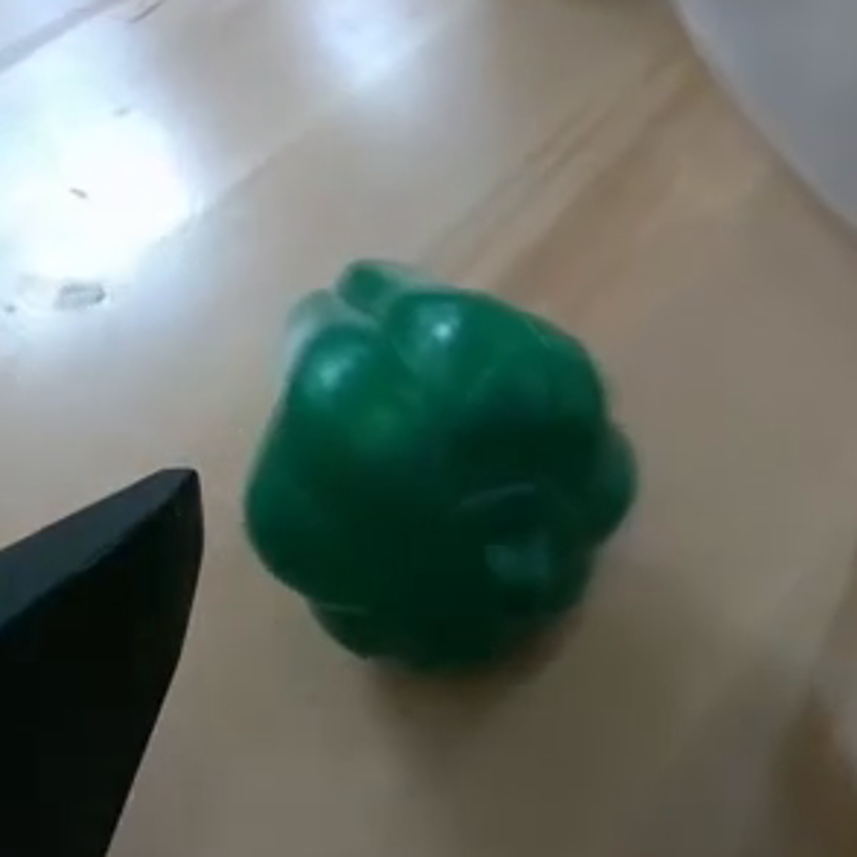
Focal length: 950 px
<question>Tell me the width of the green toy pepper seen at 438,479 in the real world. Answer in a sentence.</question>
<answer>My estimate is 4.3 centimeters.</answer>
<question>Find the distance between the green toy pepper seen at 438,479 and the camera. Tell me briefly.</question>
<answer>Somewhere near 10.3 centimeters.</answer>
